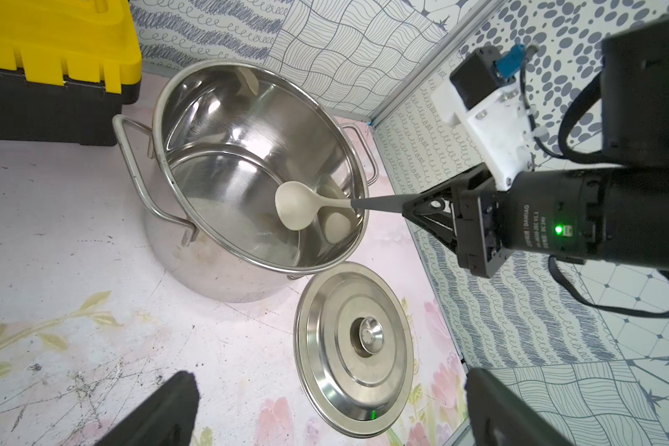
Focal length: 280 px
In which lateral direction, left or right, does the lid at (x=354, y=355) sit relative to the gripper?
Confirmed: right.

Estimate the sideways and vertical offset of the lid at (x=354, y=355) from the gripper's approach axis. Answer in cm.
The gripper should go 4.0 cm right and 30.1 cm down.

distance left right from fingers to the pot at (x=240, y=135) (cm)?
14.8 cm left.

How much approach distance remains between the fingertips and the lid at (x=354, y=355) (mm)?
It's 263 mm.

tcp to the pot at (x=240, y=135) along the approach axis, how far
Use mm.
I'd say 413 mm.

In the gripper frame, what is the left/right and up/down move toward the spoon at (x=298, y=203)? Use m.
Move 0.051 m left and 0.089 m down.

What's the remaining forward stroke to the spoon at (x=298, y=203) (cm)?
36.2 cm forward.

